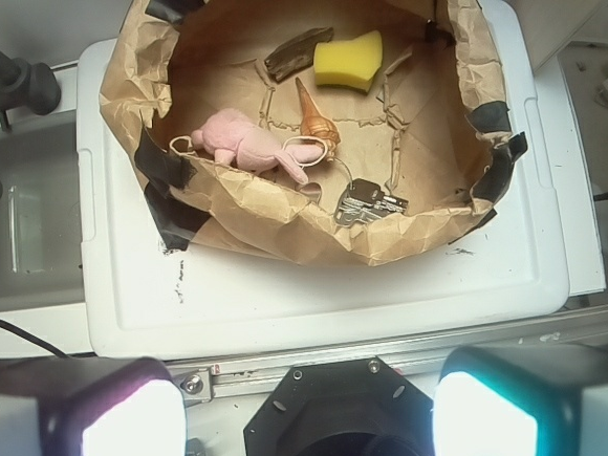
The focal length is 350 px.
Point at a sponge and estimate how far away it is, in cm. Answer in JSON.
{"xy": [349, 63], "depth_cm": 28.1}
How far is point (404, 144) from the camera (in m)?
0.296
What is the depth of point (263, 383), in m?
0.283
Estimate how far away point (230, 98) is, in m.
0.303
